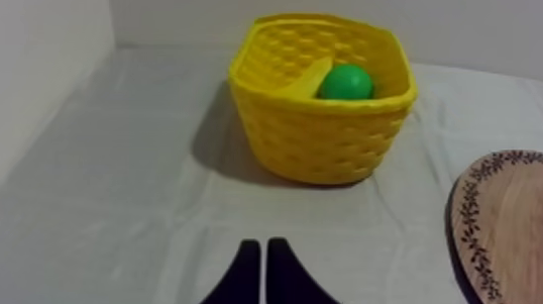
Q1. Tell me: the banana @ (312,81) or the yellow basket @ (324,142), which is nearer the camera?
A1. It looks like the yellow basket is nearer.

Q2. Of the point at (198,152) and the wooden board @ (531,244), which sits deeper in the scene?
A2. I'd go with the point at (198,152).

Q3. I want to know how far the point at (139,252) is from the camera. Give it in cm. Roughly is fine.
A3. Somewhere near 33 cm.

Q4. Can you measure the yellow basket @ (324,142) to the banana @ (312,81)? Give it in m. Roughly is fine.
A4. They're about 0.18 m apart.

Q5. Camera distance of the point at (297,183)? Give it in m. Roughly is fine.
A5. It's 0.41 m away.

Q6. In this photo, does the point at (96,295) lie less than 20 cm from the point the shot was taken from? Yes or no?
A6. no

